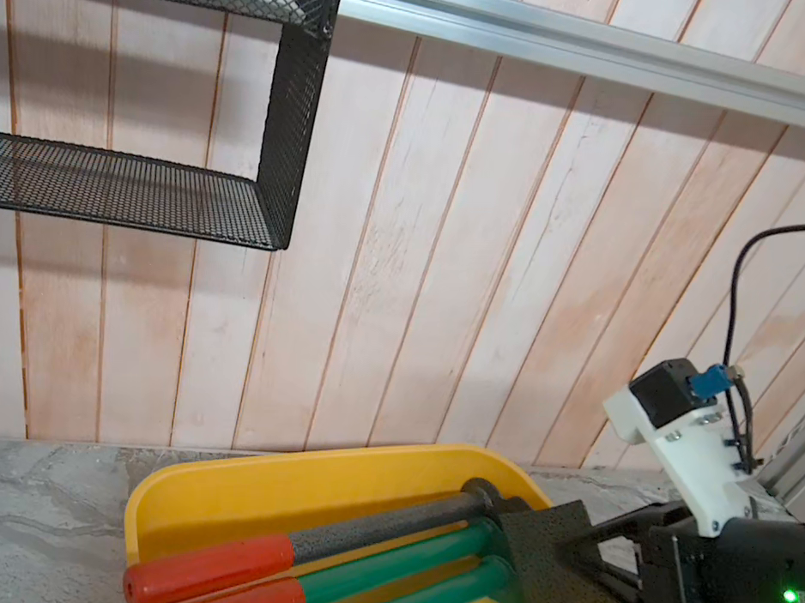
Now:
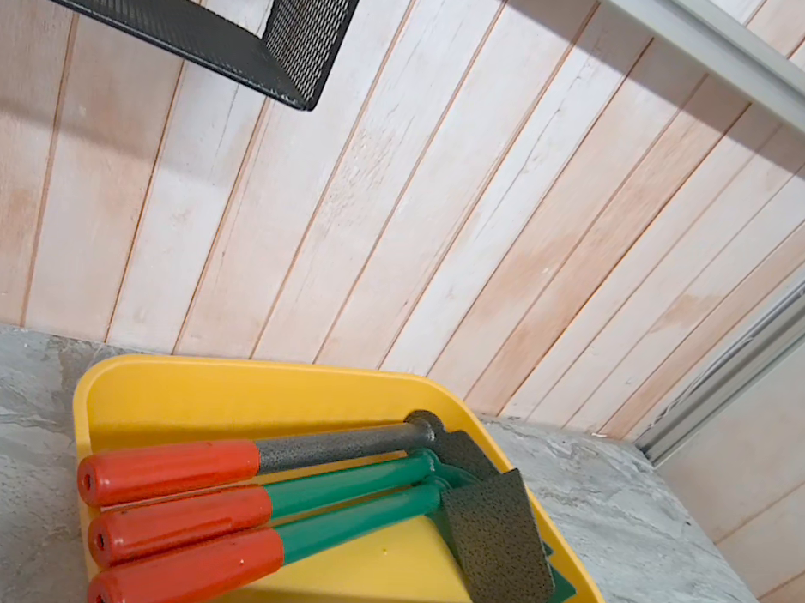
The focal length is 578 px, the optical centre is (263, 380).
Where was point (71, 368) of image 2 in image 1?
[135, 477]
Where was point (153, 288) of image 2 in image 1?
[205, 393]
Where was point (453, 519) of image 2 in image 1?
[515, 591]
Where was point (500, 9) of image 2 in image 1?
[486, 98]
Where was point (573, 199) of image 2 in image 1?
[609, 246]
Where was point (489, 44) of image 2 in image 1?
[482, 128]
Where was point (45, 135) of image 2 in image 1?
[96, 285]
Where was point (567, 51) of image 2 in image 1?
[566, 117]
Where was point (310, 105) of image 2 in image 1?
[284, 244]
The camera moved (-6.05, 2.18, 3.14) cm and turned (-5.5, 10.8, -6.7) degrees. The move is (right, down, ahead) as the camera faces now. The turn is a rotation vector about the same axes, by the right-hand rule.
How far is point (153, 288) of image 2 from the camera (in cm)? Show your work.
Same point in image 1: (205, 393)
Lens distortion: small
Without the rotation = (205, 393) rotated by (5.5, -10.8, 6.7) degrees = (93, 323)
Shift in x = 93 − 153 = -60 px
Pixels from centre = 93 − 263 = -170 px
Depth = (focal length × move right − pixels from centre × move ahead) / shift = (578 × (-6.05) − (-170) × 3.14) / (-60) = (-3496.9 − (-533.8)) / (-60) = -2963.1 / (-60) = 49.4 cm
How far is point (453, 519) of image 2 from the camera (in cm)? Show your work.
Same point in image 1: (515, 591)
Lens distortion: small, but non-square pixels can throw off triangulation
Depth ≈ 46.4 cm
